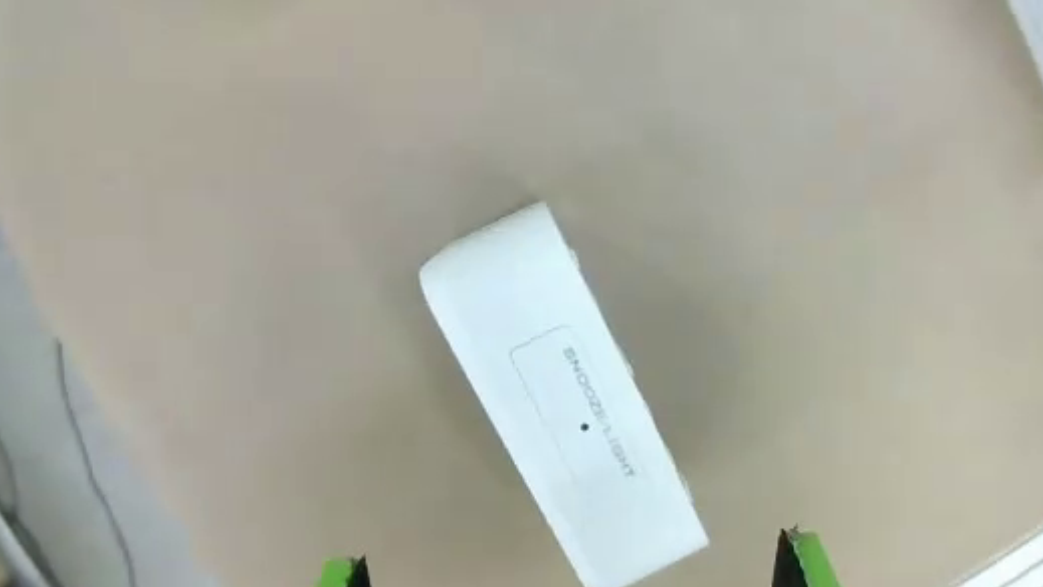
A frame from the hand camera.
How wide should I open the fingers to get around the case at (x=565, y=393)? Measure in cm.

approx. 4.8 cm

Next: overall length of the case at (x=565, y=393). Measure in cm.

approx. 13.2 cm

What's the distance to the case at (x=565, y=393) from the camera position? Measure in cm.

approx. 23.1 cm

